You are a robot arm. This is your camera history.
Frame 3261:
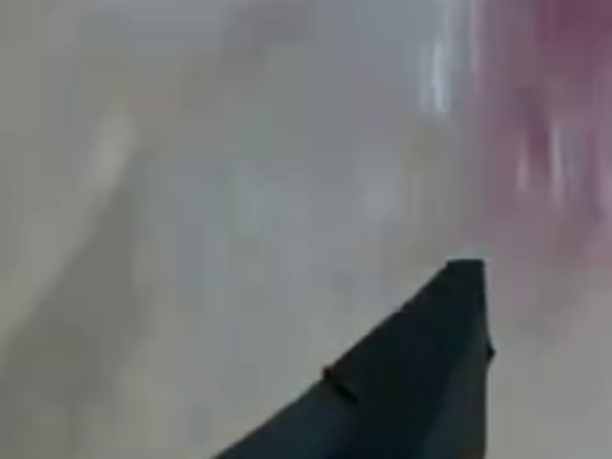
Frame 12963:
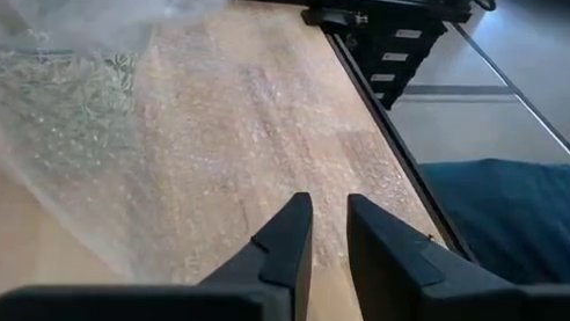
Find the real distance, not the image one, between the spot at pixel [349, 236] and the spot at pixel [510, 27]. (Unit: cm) 341.4
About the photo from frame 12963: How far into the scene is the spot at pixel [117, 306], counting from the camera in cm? 3.5
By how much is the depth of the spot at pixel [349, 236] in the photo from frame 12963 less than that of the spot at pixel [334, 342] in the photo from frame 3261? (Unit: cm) 17.5
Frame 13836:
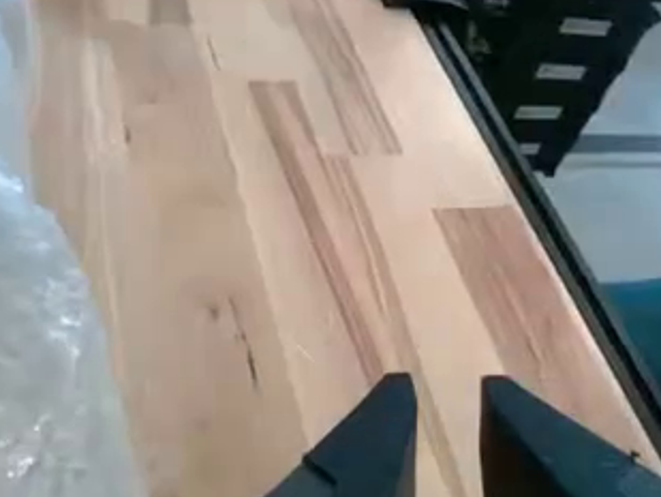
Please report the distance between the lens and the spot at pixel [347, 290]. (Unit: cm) 28.7
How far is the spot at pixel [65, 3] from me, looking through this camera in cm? 37.2
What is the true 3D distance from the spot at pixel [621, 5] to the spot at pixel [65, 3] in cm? 39.6
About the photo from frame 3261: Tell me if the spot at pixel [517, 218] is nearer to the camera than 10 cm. No.
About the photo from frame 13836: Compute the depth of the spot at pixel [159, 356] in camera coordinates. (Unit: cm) 24.9
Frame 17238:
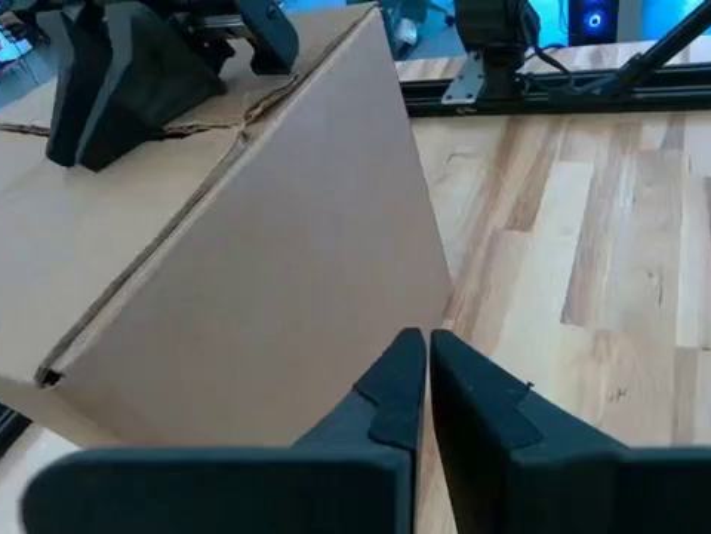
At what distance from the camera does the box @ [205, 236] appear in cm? 18.7
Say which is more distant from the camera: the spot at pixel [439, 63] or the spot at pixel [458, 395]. spot at pixel [439, 63]
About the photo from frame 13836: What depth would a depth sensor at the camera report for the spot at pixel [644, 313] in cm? 44.8
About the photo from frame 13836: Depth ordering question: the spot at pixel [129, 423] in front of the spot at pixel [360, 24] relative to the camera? Yes.
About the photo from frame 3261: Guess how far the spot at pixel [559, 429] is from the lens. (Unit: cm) 27.0
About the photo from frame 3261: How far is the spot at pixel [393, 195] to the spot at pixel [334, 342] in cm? 4.9
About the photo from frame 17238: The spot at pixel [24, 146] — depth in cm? 27.1
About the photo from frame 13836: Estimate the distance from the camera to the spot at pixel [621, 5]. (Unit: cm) 52.8
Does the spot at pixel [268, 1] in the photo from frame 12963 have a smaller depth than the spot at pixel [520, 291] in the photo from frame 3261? No.
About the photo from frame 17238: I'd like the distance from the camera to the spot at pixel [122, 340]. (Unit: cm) 16.4
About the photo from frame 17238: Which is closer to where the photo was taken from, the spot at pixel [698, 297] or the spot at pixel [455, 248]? spot at pixel [698, 297]
